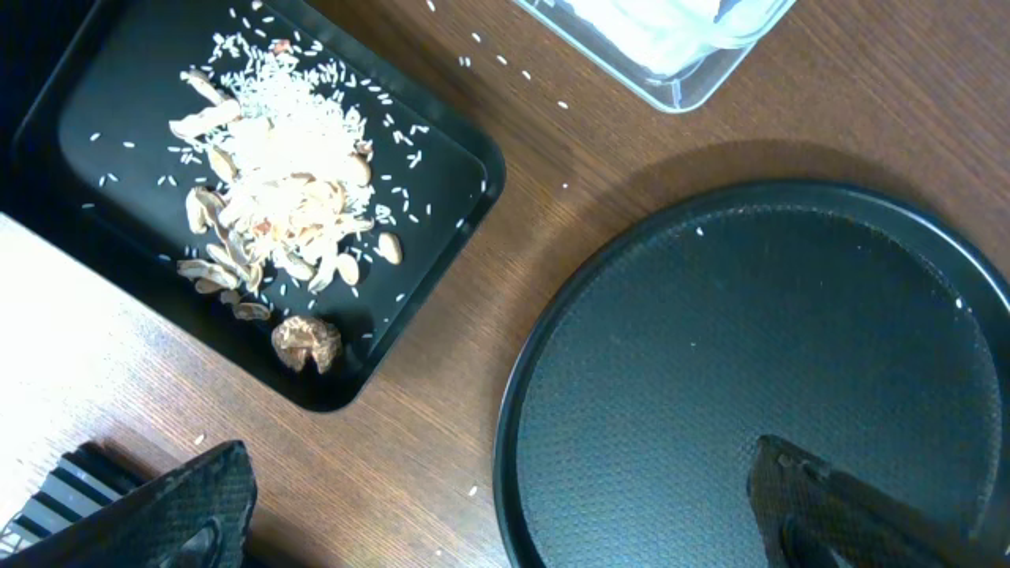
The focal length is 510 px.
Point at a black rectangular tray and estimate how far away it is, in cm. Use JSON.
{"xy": [117, 93], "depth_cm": 30.6}
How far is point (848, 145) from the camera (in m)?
0.33
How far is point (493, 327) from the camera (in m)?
0.33
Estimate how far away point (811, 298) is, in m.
0.33
